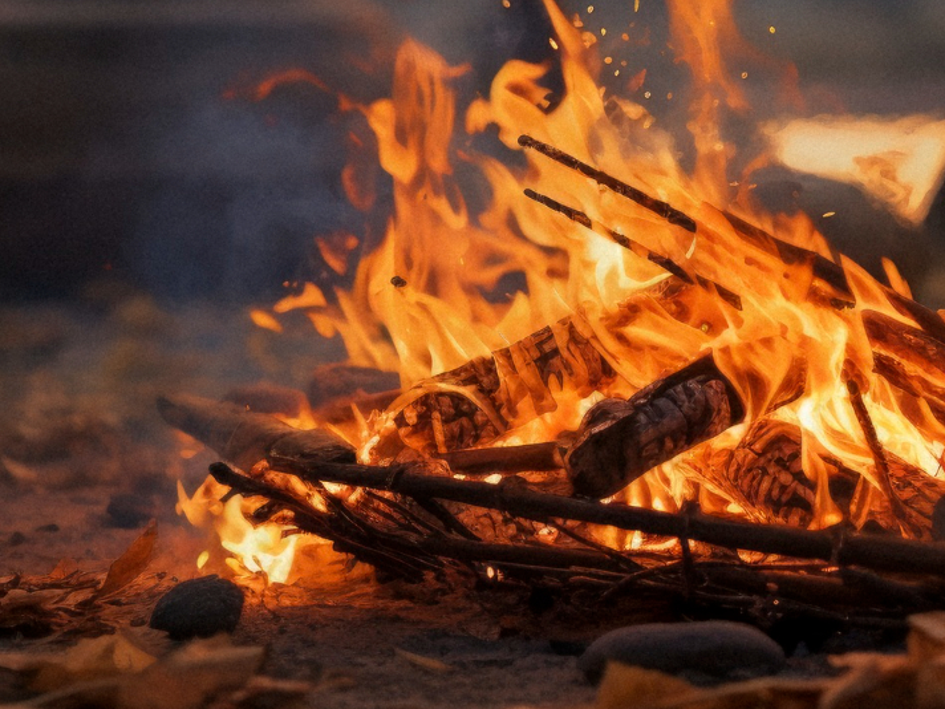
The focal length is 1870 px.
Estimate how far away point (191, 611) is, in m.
3.268
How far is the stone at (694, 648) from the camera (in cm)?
301.8
